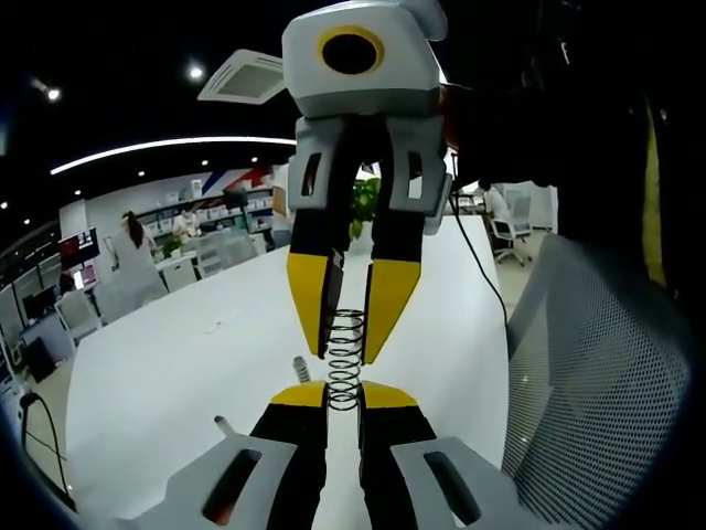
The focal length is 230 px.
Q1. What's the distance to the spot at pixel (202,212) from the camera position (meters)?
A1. 4.360

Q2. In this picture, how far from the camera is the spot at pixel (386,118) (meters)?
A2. 0.105

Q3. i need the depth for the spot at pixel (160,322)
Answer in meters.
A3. 0.539

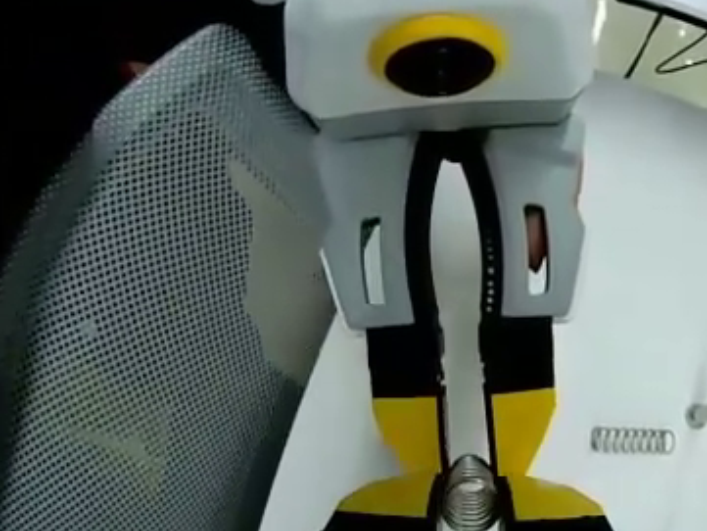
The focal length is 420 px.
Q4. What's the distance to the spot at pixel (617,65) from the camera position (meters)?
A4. 1.283

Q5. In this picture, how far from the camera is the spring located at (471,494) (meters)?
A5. 0.100

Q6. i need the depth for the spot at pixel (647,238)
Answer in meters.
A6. 0.244

